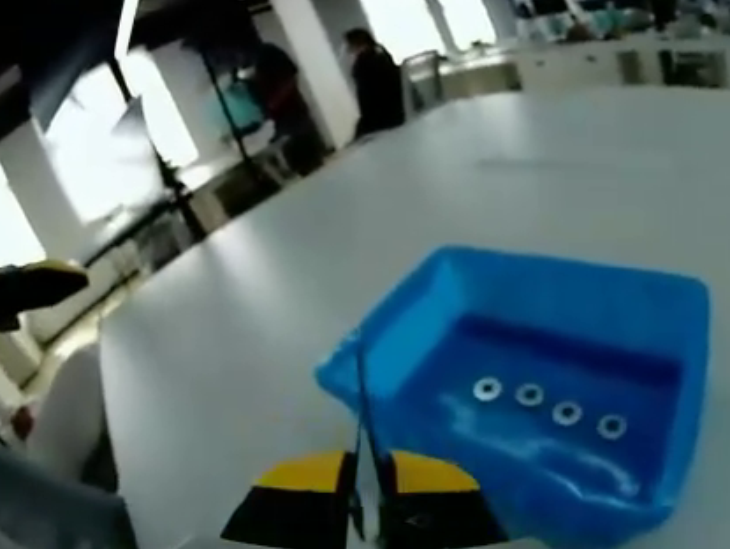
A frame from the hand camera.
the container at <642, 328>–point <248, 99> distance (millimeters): 1989
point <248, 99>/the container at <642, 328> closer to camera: container at <642, 328>
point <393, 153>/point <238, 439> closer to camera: point <238, 439>
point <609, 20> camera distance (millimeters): 3224
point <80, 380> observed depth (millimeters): 764
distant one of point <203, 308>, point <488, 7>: point <488, 7>
